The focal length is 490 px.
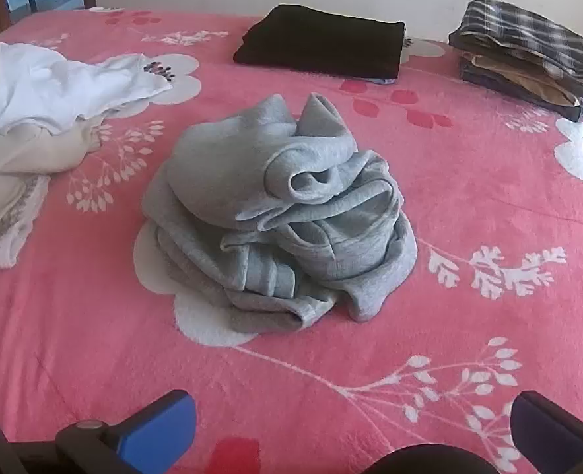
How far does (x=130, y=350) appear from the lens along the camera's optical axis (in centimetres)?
47.6

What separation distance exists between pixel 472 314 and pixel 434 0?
143.7cm

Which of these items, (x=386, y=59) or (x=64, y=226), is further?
(x=386, y=59)

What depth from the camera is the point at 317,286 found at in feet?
1.591

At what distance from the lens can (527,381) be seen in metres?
0.435

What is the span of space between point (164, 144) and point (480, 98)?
525 millimetres

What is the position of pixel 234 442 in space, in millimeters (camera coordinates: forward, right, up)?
(412, -54, -180)

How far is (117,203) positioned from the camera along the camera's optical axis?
610 millimetres

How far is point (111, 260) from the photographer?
547 millimetres

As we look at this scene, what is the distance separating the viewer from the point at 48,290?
20.49 inches

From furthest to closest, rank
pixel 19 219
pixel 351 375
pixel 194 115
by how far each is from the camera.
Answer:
pixel 194 115 → pixel 19 219 → pixel 351 375

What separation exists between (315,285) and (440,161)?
0.300 m

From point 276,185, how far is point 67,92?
47.6 cm

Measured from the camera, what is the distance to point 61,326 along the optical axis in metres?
0.490

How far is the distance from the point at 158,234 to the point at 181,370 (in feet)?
0.478

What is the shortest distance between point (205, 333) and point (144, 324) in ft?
0.221

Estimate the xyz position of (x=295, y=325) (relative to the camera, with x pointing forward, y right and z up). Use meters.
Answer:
(0.462, 0.003, -0.082)

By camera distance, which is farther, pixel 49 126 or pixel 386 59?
pixel 386 59

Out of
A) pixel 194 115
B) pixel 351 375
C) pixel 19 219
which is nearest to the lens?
pixel 351 375

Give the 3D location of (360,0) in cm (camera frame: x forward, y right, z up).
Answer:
(164.6, 22.5, 86.5)

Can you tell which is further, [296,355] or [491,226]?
[491,226]

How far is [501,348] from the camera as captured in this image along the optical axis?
1.516 feet

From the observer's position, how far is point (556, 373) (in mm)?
437
